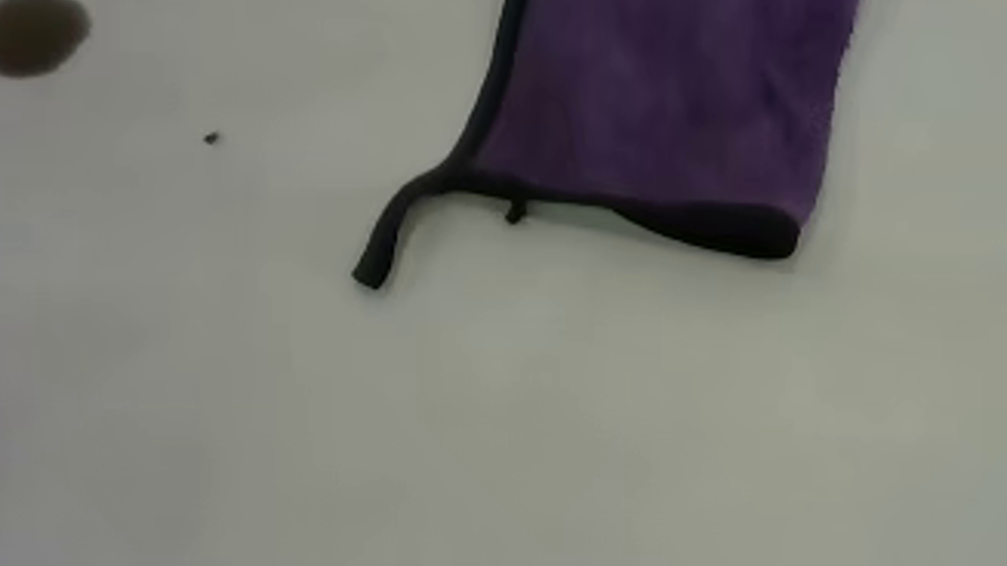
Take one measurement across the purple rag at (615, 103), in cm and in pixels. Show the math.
Physical size ~ 10.6 cm
Edge pixels: (490, 72), (825, 156)
Size in pixels = sqrt((825 - 490)**2 + (156 - 72)**2) = 345 px
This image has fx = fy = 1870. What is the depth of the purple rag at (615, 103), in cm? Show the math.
Distance from the camera = focal length * physical size / size in pixels = 1870 * 10.6 / 345 = 57.5 cm
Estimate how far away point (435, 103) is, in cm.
57.8
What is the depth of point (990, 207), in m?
0.564
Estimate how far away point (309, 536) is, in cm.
50.2
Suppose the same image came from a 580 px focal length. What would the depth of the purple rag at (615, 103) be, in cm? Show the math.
Distance from the camera = focal length * physical size / size in pixels = 580 * 10.6 / 345 = 17.8 cm
